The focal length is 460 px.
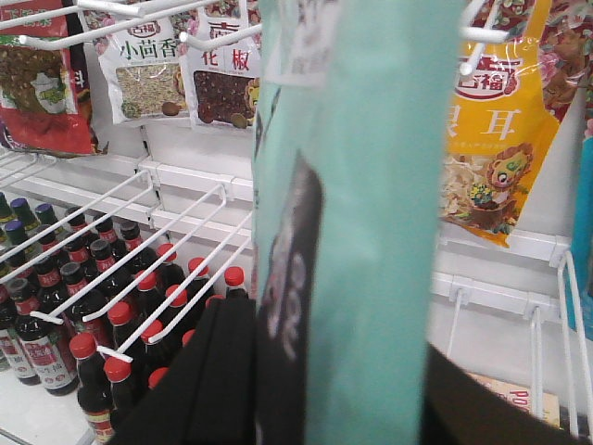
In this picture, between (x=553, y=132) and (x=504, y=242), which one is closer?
(x=553, y=132)

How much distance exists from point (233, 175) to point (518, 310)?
44.2cm

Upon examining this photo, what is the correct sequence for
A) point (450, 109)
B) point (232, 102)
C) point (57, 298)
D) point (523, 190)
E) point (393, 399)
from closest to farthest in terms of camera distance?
point (393, 399) → point (450, 109) → point (523, 190) → point (232, 102) → point (57, 298)

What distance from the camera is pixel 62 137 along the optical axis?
68.3cm

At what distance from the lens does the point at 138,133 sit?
754 mm

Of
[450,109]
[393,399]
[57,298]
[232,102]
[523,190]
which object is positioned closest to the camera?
[393,399]

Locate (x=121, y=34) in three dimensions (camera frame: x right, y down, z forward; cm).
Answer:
(-21.2, -21.4, 56.6)

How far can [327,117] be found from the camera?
65mm

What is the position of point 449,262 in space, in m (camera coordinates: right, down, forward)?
(0.215, 0.075, 0.637)

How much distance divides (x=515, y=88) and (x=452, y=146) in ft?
0.251

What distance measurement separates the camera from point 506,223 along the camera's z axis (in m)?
0.533

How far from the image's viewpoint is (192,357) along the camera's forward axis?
0.289 ft

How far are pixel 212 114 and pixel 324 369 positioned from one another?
1.840 feet

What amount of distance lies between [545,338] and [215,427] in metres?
0.700

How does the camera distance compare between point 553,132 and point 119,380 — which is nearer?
point 553,132

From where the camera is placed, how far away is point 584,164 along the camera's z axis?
1.579ft

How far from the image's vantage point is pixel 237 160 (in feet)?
2.271

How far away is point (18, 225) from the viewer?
887 millimetres

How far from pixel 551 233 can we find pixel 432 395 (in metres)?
0.563

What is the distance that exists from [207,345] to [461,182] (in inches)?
17.71

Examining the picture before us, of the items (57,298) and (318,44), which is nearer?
(318,44)

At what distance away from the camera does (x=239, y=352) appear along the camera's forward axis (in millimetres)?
90

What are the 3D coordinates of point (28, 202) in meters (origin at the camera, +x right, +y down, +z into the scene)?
(-0.550, -0.013, 0.953)
